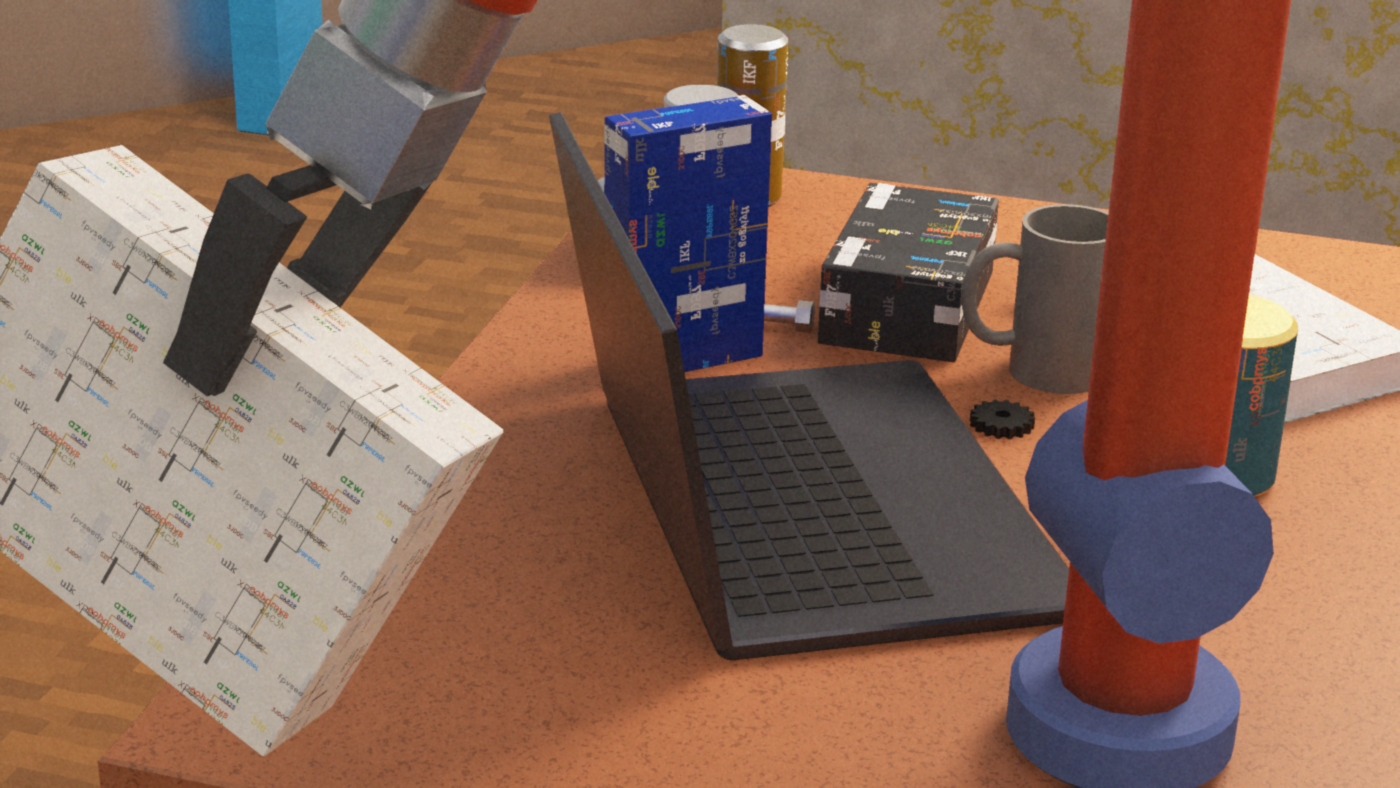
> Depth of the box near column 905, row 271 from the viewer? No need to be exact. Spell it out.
One hundred fifty-eight centimetres
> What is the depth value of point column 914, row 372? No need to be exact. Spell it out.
One hundred fifty-five centimetres
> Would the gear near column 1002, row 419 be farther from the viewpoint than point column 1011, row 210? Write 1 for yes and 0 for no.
0
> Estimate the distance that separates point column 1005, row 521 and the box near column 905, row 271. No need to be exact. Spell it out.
Twenty-six centimetres
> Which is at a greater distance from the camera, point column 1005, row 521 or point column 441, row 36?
Point column 1005, row 521
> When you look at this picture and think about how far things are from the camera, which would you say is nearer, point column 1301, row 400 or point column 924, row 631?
Point column 924, row 631
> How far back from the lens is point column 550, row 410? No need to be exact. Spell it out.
One hundred fifty-two centimetres
